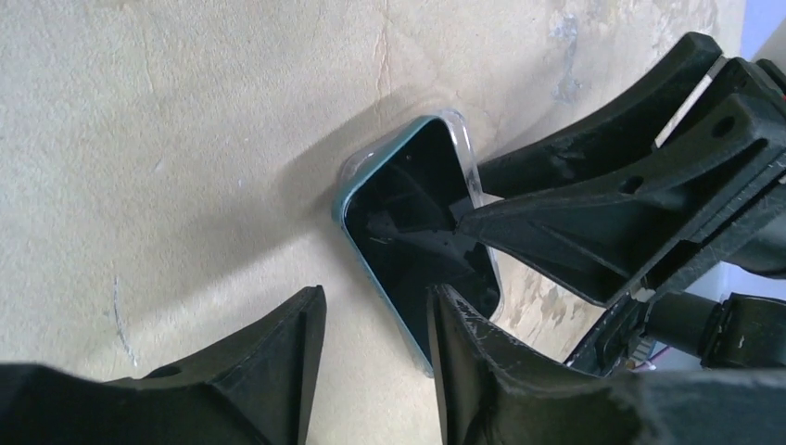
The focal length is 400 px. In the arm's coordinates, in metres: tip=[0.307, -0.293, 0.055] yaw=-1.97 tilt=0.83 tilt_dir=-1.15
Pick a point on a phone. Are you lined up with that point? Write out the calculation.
Phone: at (408, 181)
Where the gripper would land, going straight down: (320, 259)
Gap right in the image ≈ 0.041 m
Gap up in the image ≈ 0.035 m
Image right, in the arm's axes = (cos(yaw), sin(yaw)) = (cos(-1.97), sin(-1.97)) = (-0.389, -0.921)
Image up, in the arm's axes = (-sin(yaw), cos(yaw)) = (0.921, -0.389)
Move = gap right × image right + gap up × image up = 0.041 × (-0.389, -0.921) + 0.035 × (0.921, -0.389) = (0.016, -0.051) m
Goal = tip + move = (0.307, -0.293) + (0.016, -0.051) = (0.323, -0.344) m
Length of the move = √(0.016² + (-0.051)²) = 0.053 m
Lined up (within 0.02 m)? 0.053 ≥ 0.02, so no
